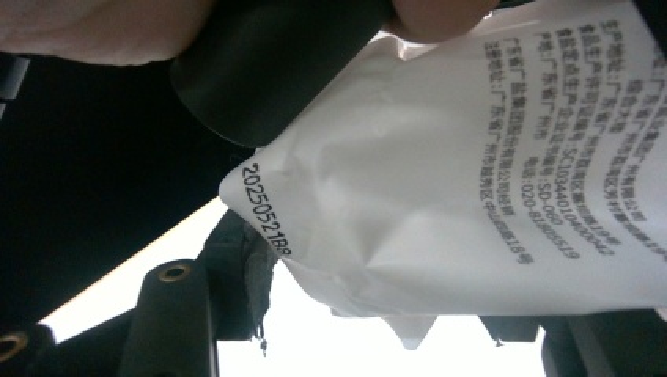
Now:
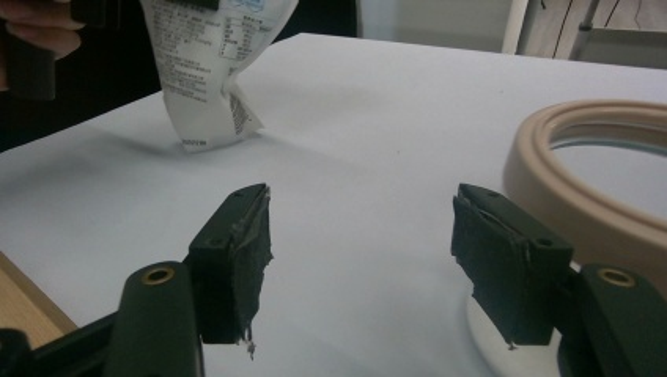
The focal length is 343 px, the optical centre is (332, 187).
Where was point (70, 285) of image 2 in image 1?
out of view
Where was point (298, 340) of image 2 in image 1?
out of view
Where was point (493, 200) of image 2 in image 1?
on the gripper
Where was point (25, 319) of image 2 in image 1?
out of view
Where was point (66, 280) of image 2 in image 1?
out of view
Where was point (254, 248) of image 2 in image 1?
on the gripper
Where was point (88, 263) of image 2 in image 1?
out of view
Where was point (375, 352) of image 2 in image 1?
out of view
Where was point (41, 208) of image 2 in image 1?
out of view
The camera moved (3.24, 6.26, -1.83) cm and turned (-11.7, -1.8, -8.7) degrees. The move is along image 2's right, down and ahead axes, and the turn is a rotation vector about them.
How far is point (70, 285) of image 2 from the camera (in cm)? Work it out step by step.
In image 1: out of view, so can't triangulate
Depth by eye ~ 18.9 cm
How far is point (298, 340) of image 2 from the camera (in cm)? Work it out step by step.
In image 1: out of view, so can't triangulate
Depth by eye ~ 15.7 cm
